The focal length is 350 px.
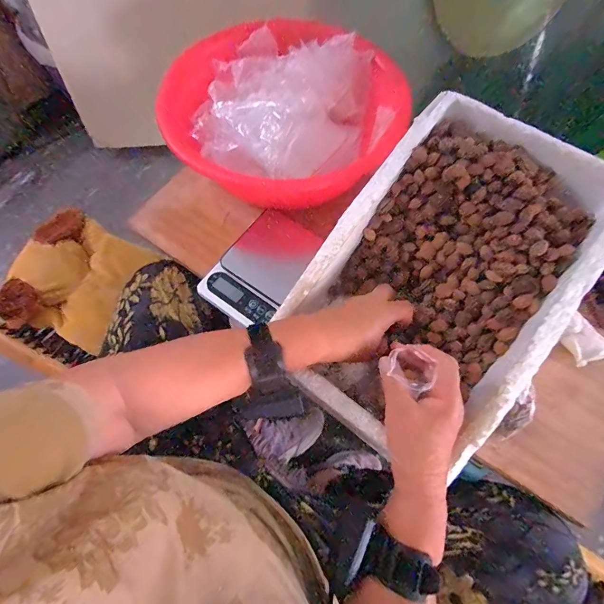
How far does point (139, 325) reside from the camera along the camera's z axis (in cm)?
49.0

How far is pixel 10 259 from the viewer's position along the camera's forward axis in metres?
0.608

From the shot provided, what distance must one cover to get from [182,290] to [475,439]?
433 mm

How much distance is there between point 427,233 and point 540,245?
0.124m

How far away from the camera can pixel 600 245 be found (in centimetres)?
37.9

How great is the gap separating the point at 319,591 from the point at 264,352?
22.7cm

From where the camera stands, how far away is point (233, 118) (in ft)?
1.700

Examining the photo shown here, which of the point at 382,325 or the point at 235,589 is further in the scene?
the point at 382,325

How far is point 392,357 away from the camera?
361 millimetres

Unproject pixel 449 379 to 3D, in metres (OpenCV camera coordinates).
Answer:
(0.146, 0.077, 0.342)

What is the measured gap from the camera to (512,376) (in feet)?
1.187

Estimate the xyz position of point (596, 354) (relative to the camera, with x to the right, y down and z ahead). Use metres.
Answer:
(0.394, 0.070, 0.463)

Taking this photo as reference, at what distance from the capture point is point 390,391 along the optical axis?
1.154 ft

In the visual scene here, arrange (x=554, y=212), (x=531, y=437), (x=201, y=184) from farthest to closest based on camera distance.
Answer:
(x=201, y=184)
(x=531, y=437)
(x=554, y=212)

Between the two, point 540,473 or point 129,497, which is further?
point 540,473

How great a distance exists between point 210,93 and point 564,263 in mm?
549

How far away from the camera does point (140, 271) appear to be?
1.769 feet

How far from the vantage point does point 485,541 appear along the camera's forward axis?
1.296ft

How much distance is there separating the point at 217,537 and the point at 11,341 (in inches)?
23.16

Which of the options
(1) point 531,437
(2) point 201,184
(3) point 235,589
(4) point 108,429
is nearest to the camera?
(3) point 235,589

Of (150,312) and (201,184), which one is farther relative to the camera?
(201,184)

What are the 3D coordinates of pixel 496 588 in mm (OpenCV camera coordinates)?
(207, 304, 368)

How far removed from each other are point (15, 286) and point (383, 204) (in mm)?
635
